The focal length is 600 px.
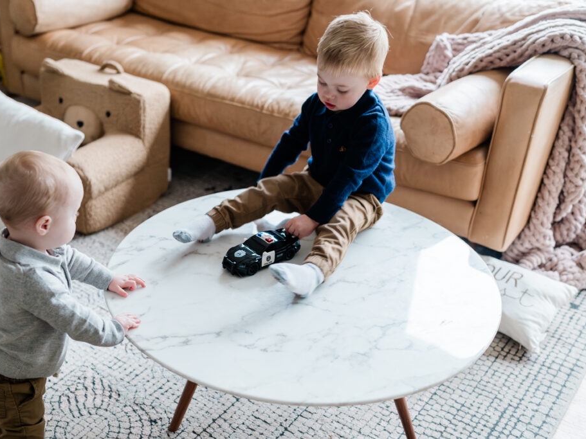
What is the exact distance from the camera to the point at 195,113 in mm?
2110

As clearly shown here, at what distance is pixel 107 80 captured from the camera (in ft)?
6.75

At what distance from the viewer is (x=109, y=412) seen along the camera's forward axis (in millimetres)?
1344

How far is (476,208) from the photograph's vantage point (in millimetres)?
1782

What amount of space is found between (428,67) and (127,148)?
107cm

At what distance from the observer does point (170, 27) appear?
2.61 m

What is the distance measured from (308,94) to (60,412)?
123cm

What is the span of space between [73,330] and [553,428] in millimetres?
1061

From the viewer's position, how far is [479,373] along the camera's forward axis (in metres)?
1.52

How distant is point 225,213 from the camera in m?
1.33

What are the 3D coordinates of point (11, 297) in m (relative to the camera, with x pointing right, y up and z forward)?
(-0.46, -0.13, 0.99)

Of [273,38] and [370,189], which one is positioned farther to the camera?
[273,38]

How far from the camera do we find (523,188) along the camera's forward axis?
170 cm

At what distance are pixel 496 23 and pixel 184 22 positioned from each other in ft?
4.33

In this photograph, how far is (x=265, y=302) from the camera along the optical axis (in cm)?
113

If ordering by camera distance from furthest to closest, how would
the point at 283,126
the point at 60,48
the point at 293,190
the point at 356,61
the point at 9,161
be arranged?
the point at 60,48
the point at 283,126
the point at 293,190
the point at 356,61
the point at 9,161

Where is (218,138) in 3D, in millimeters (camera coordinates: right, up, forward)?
(-266, 289, 2152)

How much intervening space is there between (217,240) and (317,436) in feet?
1.59

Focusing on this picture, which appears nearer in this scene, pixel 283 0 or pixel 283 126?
pixel 283 126

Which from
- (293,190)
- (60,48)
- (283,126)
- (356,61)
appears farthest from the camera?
(60,48)

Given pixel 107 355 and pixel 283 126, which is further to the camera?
pixel 283 126

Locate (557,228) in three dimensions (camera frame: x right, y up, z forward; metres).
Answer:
(0.86, -0.03, 1.94)

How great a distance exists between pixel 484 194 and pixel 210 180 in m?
1.07
